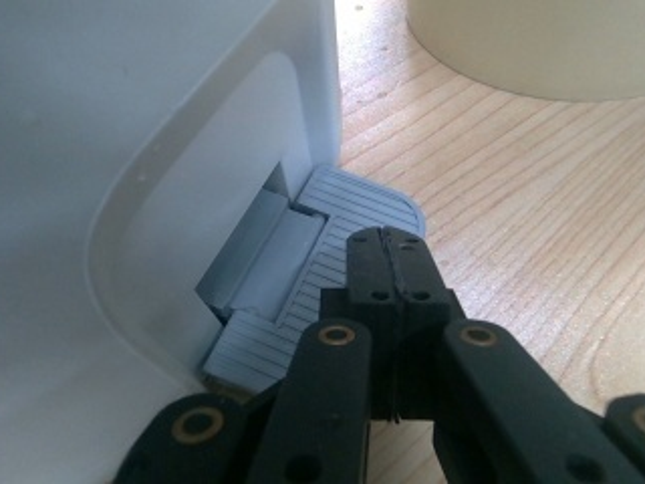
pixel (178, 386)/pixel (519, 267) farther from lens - Pixel (519, 267).
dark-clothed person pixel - Dark-clothed person not found.
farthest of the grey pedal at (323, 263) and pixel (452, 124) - Pixel (452, 124).
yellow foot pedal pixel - Not found.
